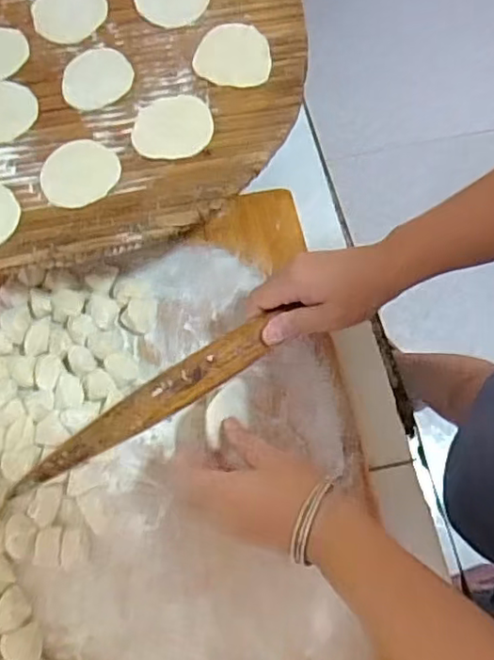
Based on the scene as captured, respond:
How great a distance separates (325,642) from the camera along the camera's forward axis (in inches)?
18.62

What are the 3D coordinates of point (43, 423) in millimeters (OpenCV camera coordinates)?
(-172, 78, 502)

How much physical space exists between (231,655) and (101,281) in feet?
1.03

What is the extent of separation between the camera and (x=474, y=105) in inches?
61.53

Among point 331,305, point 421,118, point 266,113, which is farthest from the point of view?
point 421,118

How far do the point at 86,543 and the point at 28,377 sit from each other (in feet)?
0.48

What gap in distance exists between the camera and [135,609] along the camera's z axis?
1.541 ft

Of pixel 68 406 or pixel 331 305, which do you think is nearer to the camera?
pixel 331 305

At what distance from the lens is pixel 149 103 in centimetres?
50.1

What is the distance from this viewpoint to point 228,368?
457mm

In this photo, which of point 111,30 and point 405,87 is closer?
point 111,30

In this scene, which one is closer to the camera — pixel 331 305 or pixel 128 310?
pixel 331 305

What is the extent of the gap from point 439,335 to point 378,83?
0.68 m

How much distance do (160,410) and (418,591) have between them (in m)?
0.20

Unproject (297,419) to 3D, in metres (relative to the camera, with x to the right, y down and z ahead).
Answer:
(0.042, 0.074, 0.521)

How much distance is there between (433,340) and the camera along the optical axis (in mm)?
1426

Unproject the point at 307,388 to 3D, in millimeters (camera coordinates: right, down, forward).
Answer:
(51, 49, 529)

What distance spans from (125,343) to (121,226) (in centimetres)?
12.3

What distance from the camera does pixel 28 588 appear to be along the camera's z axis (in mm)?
470

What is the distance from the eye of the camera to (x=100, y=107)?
0.50m

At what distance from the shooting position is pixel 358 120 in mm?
1476

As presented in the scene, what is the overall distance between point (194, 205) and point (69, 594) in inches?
12.39

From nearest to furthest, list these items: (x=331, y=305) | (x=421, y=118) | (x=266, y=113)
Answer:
(x=331, y=305)
(x=266, y=113)
(x=421, y=118)
